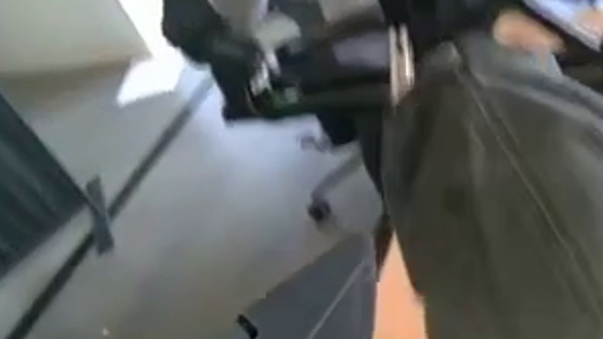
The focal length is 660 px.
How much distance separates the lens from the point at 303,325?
0.240 ft

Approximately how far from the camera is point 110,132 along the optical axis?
2955 mm

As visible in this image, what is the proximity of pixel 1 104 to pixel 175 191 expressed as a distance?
1.926 ft

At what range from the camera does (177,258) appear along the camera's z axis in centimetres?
213.2

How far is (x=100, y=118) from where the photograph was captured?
3.087 m

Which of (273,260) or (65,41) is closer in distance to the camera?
(273,260)

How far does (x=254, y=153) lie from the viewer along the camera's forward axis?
2421mm

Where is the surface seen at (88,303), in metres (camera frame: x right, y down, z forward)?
(-0.620, 0.400, 2.145)

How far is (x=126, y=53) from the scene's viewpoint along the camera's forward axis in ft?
11.002

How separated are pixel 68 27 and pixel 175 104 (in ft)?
2.591

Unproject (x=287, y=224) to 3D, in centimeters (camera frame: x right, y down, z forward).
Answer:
(-3.3, 16.6, 204.6)

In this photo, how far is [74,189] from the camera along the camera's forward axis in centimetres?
246.2

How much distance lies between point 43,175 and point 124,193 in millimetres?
275

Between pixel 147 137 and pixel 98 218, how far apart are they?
48.6cm

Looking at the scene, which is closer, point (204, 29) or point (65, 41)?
point (204, 29)

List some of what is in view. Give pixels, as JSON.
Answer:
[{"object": "hat", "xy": [520, 218]}]

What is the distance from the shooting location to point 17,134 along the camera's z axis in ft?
7.455
